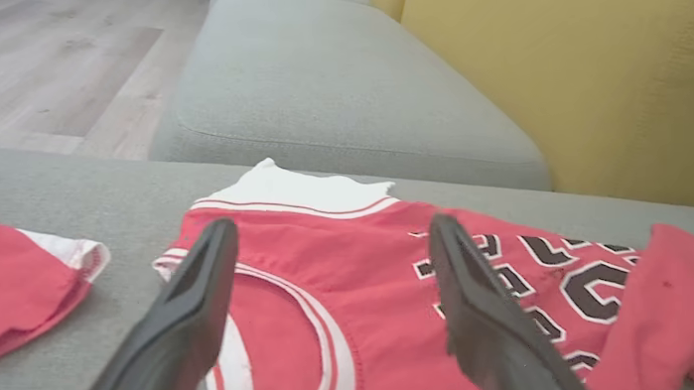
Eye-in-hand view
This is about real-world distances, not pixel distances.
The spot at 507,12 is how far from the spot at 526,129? ~0.265 m
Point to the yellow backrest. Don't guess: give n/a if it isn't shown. 627,40
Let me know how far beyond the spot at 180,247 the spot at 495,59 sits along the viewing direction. ~0.674 m
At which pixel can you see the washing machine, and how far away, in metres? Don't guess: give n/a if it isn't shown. n/a
